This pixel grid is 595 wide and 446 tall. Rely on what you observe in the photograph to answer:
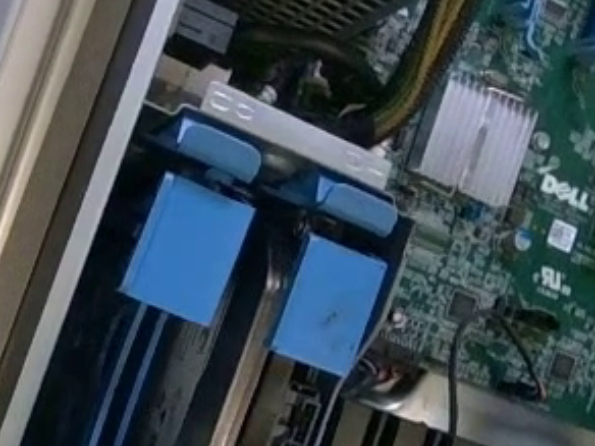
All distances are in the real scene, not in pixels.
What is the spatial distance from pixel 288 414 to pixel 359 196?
49mm

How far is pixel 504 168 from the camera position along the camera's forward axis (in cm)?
33.7

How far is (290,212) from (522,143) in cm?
18.6

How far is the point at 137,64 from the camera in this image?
0.461ft

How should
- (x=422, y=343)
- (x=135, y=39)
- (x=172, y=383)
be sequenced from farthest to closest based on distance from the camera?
(x=422, y=343), (x=172, y=383), (x=135, y=39)

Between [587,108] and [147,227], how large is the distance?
0.265m

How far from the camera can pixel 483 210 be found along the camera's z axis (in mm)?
335

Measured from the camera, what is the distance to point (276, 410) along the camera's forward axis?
0.556ft

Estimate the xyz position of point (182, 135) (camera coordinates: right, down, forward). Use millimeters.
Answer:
(-23, -17, 156)

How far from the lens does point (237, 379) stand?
17.0 centimetres

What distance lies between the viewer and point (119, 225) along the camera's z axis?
0.160 meters

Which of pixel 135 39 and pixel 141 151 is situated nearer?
pixel 135 39

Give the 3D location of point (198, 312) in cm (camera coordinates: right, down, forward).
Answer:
(-2.0, 1.8, 15.8)

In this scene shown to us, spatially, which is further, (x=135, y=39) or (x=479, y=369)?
(x=479, y=369)

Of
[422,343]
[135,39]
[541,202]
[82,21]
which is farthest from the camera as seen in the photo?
[541,202]

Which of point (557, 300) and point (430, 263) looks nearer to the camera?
point (430, 263)

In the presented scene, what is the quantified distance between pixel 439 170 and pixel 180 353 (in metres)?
0.161

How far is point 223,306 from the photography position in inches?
7.44

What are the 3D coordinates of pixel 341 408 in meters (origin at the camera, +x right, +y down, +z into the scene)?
(0.013, 0.055, 0.239)

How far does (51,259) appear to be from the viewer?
13.8 cm

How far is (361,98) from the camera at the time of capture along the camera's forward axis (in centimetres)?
25.8

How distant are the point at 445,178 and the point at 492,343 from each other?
0.074m

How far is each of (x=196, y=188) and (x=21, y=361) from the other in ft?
0.161
